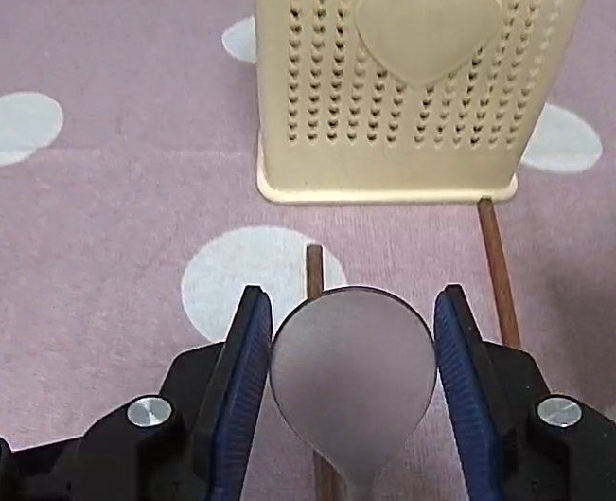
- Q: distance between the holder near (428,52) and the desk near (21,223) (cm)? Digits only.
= 20.9
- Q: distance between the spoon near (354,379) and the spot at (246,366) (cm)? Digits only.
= 2.6
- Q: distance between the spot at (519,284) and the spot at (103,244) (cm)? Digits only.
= 19.2
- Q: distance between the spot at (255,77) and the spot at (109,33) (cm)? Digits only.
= 12.4
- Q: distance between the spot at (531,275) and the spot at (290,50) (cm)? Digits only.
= 14.9
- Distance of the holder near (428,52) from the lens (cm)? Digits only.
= 21.6
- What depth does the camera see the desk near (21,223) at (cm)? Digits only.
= 26.8
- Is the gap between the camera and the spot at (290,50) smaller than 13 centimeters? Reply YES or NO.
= NO
